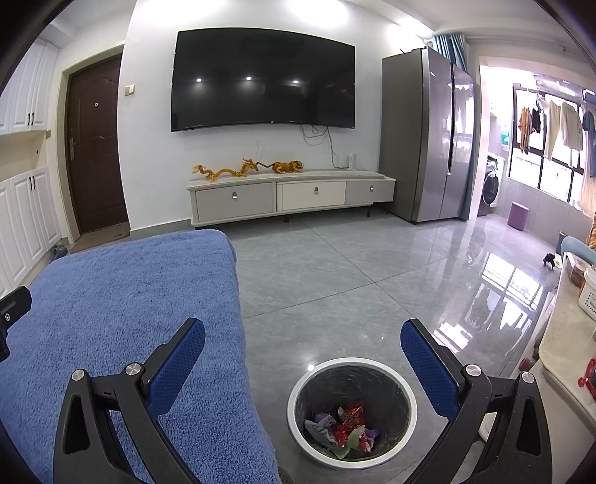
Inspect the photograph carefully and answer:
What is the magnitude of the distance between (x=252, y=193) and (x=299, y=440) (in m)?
1.498

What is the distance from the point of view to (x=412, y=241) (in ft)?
5.298

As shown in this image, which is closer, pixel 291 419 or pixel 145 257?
pixel 291 419

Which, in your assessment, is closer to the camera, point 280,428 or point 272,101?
point 280,428

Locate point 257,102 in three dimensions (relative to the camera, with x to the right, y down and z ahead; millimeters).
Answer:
(-344, -1145, 1444)

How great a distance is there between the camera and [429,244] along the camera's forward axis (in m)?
1.579

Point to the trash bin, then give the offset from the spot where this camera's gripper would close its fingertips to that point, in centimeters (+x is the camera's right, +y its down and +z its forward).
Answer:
(298, 395), offset (-0.8, 22.7, 24.0)

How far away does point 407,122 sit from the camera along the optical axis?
1.681 meters

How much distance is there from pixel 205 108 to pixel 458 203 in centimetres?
260.7

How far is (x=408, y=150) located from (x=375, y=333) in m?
1.697

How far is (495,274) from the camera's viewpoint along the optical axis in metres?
1.197

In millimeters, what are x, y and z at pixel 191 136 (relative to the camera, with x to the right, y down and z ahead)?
(-833, -879, 1419)

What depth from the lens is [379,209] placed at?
88.95 inches

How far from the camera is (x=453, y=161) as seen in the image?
5.889 ft

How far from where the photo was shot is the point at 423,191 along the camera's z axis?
5.847ft

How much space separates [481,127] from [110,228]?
13.936ft

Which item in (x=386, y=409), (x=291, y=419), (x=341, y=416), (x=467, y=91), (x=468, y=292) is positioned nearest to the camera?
(x=291, y=419)

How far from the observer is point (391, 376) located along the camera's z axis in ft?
1.307
